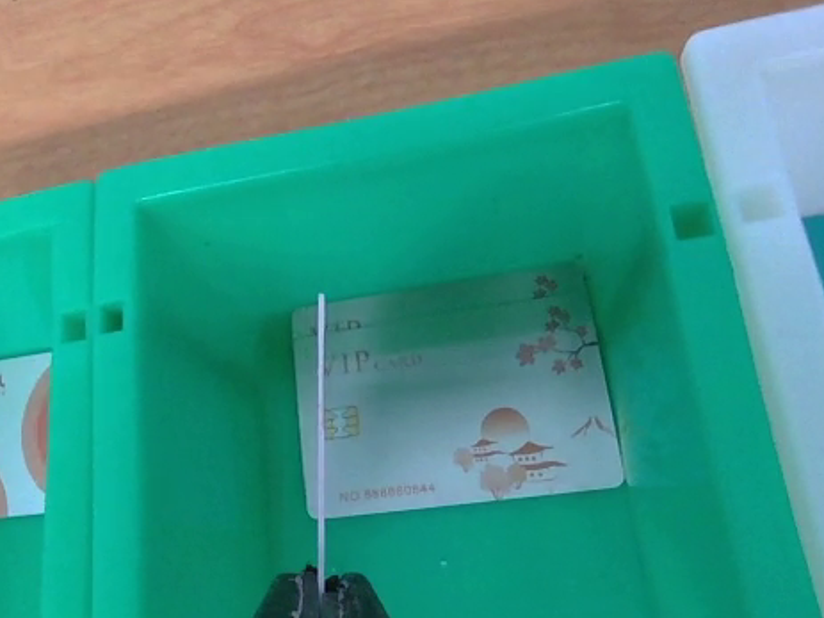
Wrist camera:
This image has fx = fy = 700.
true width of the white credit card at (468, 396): 7.6 cm
